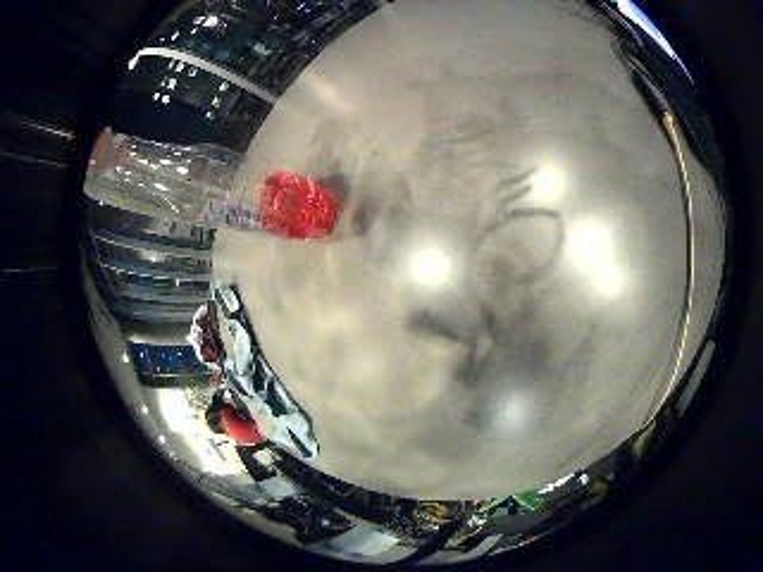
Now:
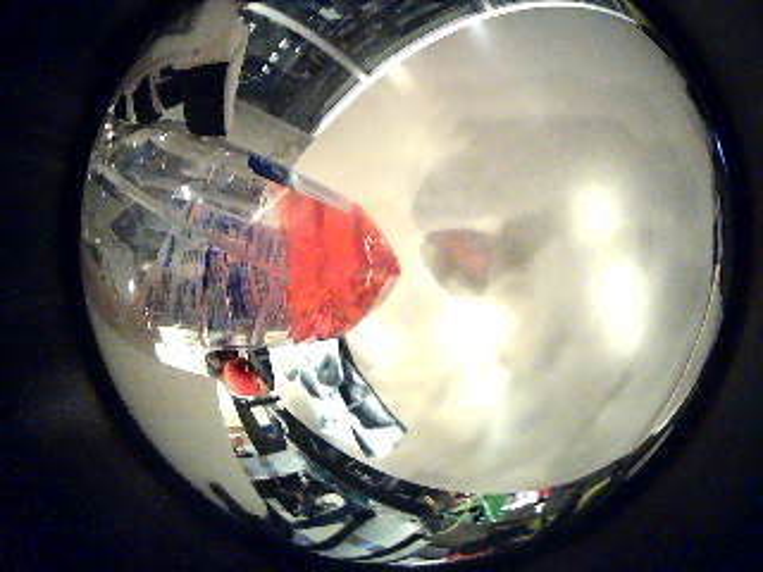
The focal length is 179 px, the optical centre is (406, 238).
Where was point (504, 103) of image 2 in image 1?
[328, 94]
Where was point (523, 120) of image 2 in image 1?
[336, 100]
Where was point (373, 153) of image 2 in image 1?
[258, 173]
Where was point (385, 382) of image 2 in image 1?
[279, 367]
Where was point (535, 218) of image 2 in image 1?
[329, 171]
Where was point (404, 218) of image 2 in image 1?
hidden
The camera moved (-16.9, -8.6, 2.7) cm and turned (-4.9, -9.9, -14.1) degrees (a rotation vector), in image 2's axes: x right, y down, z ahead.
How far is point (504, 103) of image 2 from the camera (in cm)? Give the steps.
Same point in image 1: (328, 94)
Lens distortion: too large to triangulate
Estimated depth ≈ 20.1 cm
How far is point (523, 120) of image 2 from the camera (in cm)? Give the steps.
Same point in image 1: (336, 100)
Lens distortion: too large to triangulate
Estimated depth ≈ 18.3 cm
